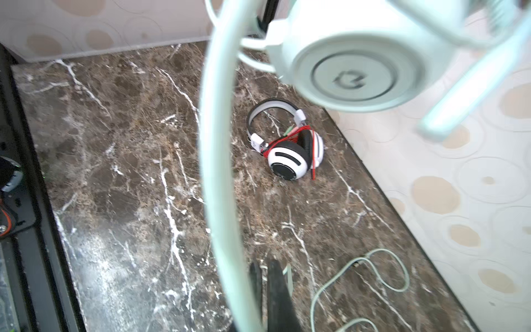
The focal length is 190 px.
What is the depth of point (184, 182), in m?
0.414
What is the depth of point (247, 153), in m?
0.487
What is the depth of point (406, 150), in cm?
51.4
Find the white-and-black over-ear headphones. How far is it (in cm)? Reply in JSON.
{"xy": [294, 153], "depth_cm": 41.0}
